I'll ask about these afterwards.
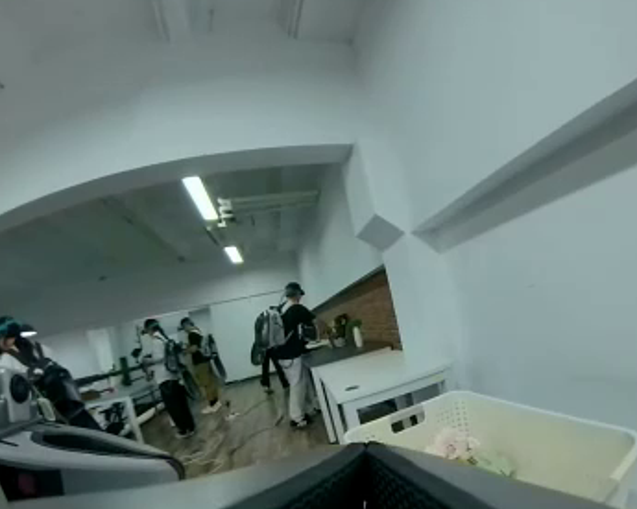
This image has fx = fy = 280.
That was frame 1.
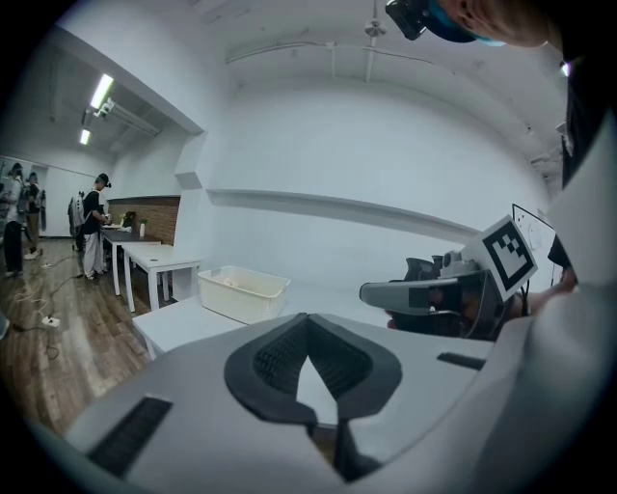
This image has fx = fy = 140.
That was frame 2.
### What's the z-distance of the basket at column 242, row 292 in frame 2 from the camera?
48.6cm

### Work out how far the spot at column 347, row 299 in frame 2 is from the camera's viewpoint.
91.8cm

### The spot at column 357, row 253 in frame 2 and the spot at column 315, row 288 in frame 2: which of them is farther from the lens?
the spot at column 357, row 253 in frame 2

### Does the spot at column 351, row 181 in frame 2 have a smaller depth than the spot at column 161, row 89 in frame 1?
yes

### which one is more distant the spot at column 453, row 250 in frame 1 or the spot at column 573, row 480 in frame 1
the spot at column 453, row 250 in frame 1

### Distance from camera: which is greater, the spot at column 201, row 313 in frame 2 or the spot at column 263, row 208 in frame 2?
the spot at column 263, row 208 in frame 2

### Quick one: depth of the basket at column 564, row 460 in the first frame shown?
21.6cm

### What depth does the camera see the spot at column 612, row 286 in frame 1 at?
56.6cm

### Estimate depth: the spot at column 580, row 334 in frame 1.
67.1cm

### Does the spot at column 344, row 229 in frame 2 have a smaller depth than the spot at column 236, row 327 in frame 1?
yes

